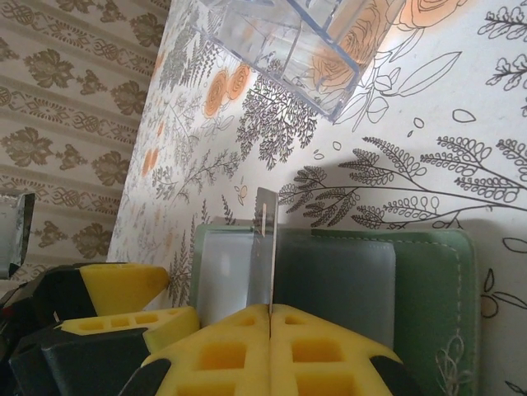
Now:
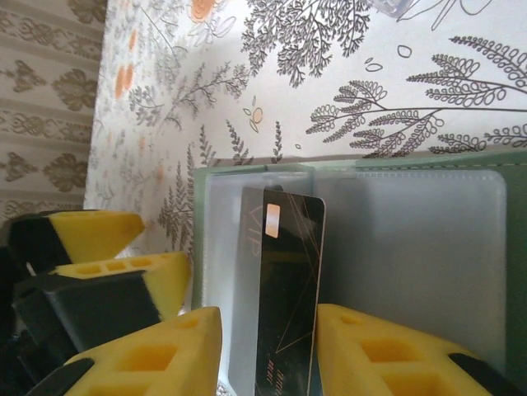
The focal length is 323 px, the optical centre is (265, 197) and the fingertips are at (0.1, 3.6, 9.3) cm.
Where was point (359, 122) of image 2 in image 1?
[309, 197]
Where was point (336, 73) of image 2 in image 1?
[296, 160]
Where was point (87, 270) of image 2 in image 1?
[90, 325]
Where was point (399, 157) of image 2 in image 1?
[333, 225]
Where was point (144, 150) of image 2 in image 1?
[159, 220]
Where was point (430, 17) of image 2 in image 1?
[351, 123]
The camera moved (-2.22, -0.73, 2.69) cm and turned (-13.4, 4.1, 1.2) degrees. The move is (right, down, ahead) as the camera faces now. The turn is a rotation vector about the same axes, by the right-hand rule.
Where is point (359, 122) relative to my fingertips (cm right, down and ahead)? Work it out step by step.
Same point in image 1: (309, 197)
Lens distortion: small
With the camera's turn undone = (309, 197) rotated by (13.4, -4.1, -1.2) degrees = (286, 120)
Parallax in x = 286 - 359 = -73 px
Pixels from centre = 286 - 265 = 21 px
Depth = (focal length * move right - pixels from centre * move ahead) / parallax = (323 * (-2.22) - 21 * 2.69) / (-73) = (-717.06 - 56.49) / (-73) = -773.55 / (-73) = 10.6 cm
Right of the camera = (x - centre x) * depth / focal length = (359 - 265) * 10.6 / 323 = 3.1 cm
Down from the camera = (y - centre y) * depth / focal length = (122 - 197) * 10.6 / 323 = -2.5 cm
Offset = (right, down, depth) - fingertips = (3.1, -2.5, 10.6) - (0.1, 3.6, 9.3) = (3.0, -6.1, 1.3) cm
Would the fingertips close on that exact spot? no
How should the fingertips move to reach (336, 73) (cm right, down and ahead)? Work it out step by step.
Same point in image 1: (296, 160)
Lens distortion: small
With the camera's turn undone = (296, 160) rotated by (13.4, -4.1, -1.2) degrees = (272, 80)
Parallax in x = 272 - 336 = -64 px
Pixels from centre = 272 - 265 = 7 px
Depth = (focal length * move right - pixels from centre * move ahead) / parallax = (323 * (-2.22) - 7 * 2.69) / (-64) = (-717.06 - 18.83) / (-64) = -735.89 / (-64) = 11.5 cm
Right of the camera = (x - centre x) * depth / focal length = (336 - 265) * 11.5 / 323 = 2.5 cm
Down from the camera = (y - centre y) * depth / focal length = (73 - 197) * 11.5 / 323 = -4.4 cm
Offset = (right, down, depth) - fingertips = (2.5, -4.4, 11.5) - (0.1, 3.6, 9.3) = (2.4, -8.0, 2.2) cm
Would the fingertips close on that exact spot? no
